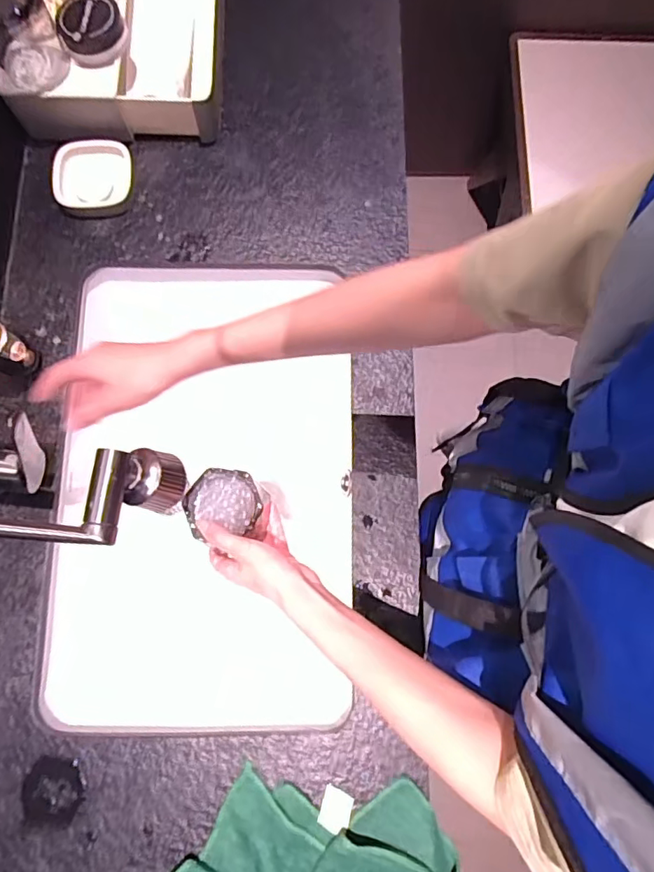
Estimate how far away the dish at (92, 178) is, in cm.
62.7
